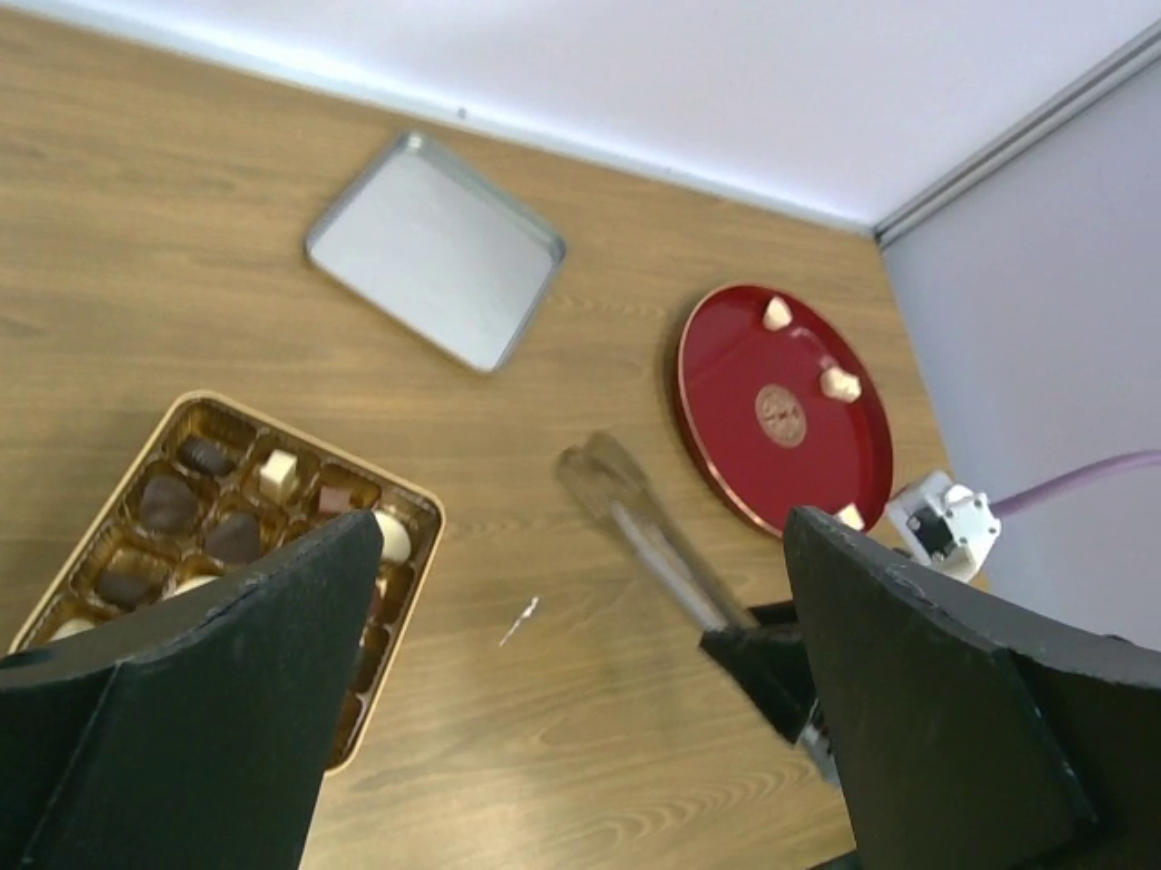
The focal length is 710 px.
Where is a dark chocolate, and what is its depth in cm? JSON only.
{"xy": [167, 508], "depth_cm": 41.7}
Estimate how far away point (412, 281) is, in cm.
59.3
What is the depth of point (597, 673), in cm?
55.1
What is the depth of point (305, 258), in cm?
55.1
